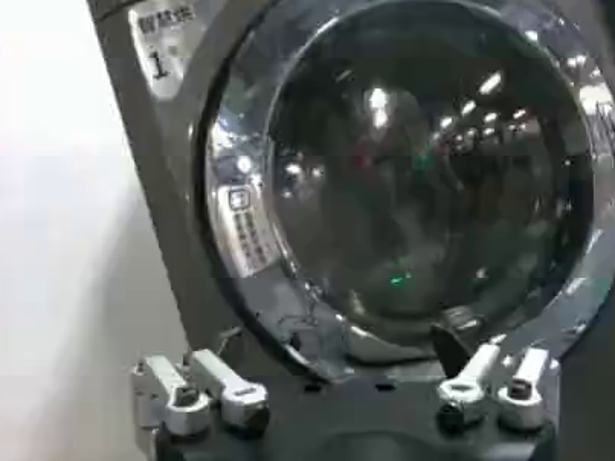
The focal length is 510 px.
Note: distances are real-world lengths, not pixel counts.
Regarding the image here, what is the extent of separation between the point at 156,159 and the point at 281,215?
0.167 m

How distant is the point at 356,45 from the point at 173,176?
0.285 metres

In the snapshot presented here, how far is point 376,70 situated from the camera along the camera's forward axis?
67.5 centimetres

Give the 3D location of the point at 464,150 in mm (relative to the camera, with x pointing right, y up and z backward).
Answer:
(217, 111, -689)

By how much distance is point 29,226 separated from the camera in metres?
1.368

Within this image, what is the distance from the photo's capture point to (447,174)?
0.686 metres

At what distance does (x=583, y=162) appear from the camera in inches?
25.52

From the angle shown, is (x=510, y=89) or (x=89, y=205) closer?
(x=510, y=89)

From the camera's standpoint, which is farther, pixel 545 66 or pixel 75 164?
pixel 75 164

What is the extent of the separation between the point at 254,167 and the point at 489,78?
34.7 centimetres

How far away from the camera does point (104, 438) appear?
1327mm

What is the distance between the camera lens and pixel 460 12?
0.641m

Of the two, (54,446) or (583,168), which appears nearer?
(583,168)

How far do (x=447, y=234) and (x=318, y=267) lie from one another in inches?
7.30

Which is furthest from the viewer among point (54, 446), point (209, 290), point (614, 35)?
point (54, 446)

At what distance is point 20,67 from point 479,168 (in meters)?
1.309

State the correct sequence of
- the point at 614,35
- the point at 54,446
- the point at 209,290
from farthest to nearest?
the point at 54,446, the point at 614,35, the point at 209,290

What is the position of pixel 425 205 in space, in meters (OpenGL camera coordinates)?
(0.160, 0.034, -0.680)

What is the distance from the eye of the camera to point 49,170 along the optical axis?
1.384 metres

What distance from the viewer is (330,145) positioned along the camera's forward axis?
2.206 ft

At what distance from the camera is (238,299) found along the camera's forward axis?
0.589m

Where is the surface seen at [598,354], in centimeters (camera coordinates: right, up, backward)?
(38.4, -16.4, -65.2)

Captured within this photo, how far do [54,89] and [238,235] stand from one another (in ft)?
3.618
